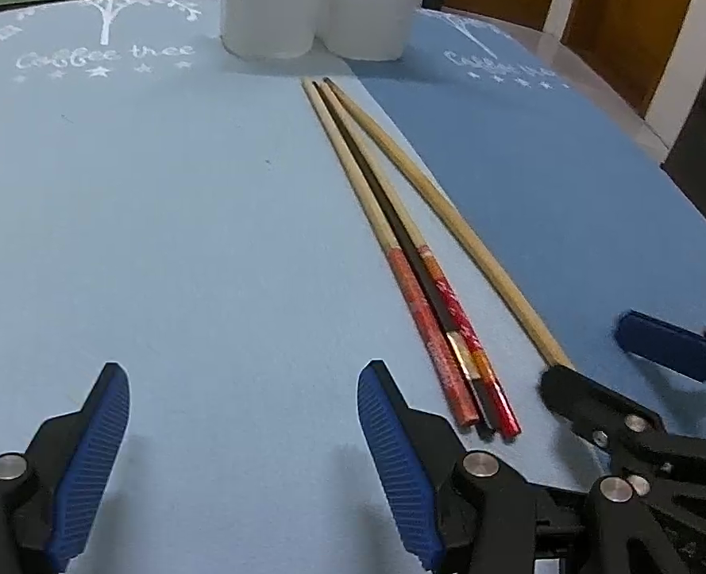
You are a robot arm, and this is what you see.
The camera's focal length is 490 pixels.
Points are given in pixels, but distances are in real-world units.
measured distance the point at (402,207) to the point at (638,117) - 233 cm
Euclidean the point at (598,398)–the point at (296,287) - 12 cm
real distance the point at (418,290) to the point at (457,214) - 6 cm
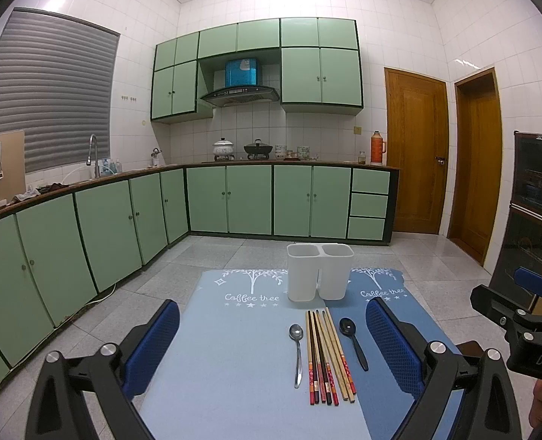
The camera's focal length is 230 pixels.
measured distance the point at (261,135) to the point at (111,97) - 172 cm
Euclidean the point at (365,345)–the point at (137,289) - 153 cm
real distance the point at (407,154) to the point at (454,311) - 188 cm
